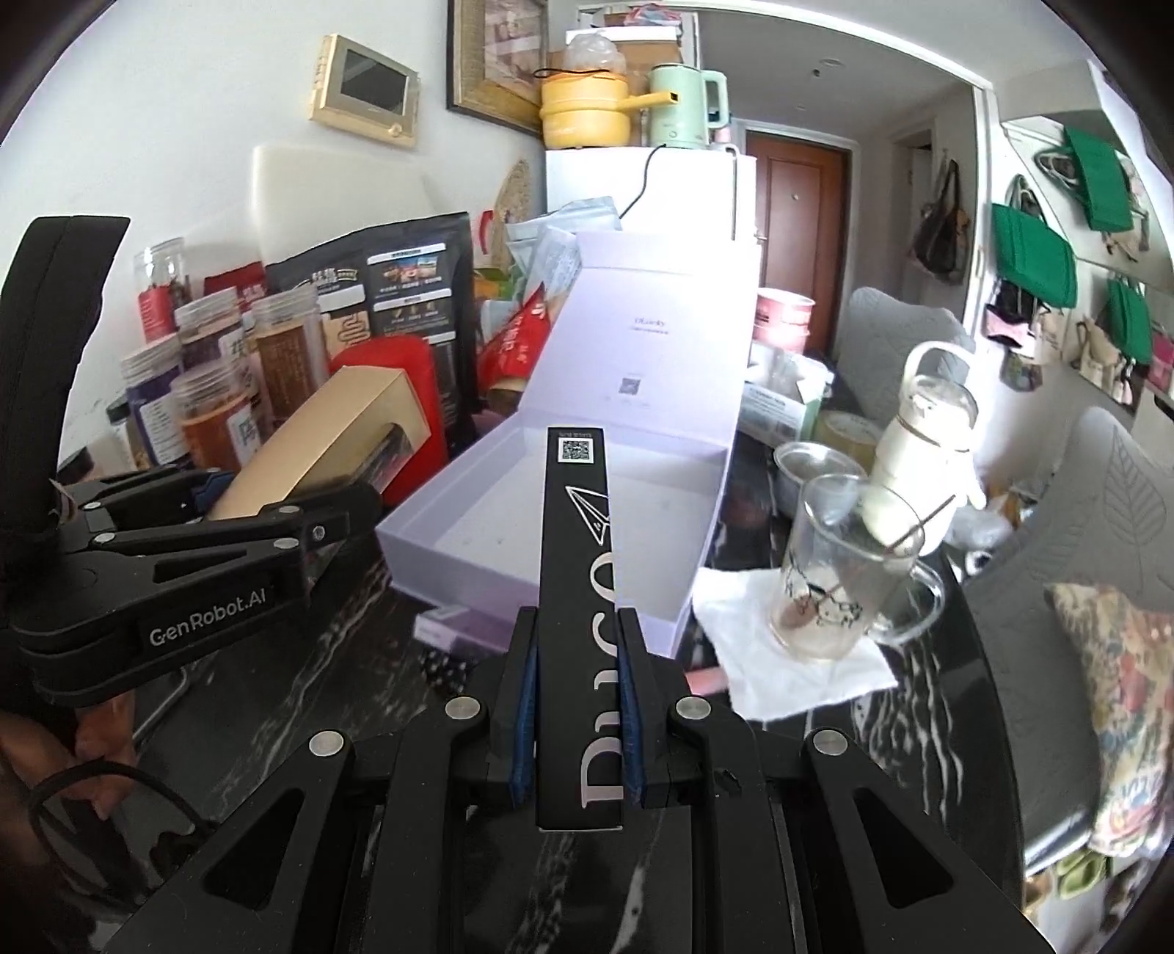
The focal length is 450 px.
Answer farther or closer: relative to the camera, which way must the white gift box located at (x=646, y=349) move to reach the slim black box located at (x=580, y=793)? closer
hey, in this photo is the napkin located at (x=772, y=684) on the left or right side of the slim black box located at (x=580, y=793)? right
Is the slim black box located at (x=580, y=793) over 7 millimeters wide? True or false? true
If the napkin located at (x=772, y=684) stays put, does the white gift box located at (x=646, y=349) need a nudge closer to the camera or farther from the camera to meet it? closer
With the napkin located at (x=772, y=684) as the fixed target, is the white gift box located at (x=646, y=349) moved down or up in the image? down
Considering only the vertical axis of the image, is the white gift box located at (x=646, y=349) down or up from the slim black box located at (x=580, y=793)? up
